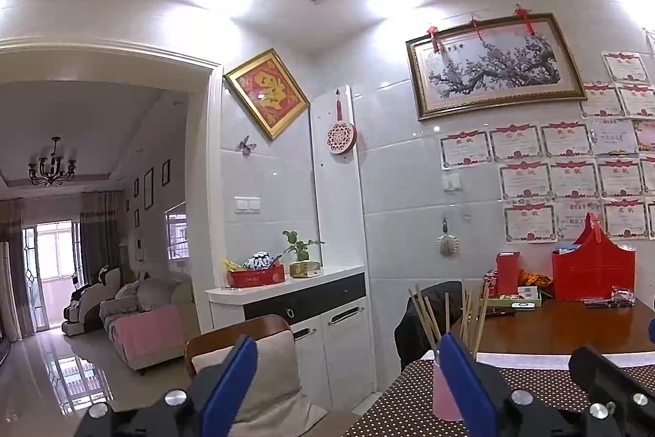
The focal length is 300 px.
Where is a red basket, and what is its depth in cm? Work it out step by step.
Pixel: (273, 274)
Edges: (227, 282), (284, 270)
Apparent span = √((284 − 227)² + (282 − 270)²) = 58 px
Actual span ≈ 27.8 cm
Depth = focal length × actual span / apparent span = 300 × 27.8 / 58 = 143.8 cm
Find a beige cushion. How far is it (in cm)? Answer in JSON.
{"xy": [276, 412], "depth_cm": 89.7}
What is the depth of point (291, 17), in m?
1.45
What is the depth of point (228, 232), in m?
1.43
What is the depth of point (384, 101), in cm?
164.3
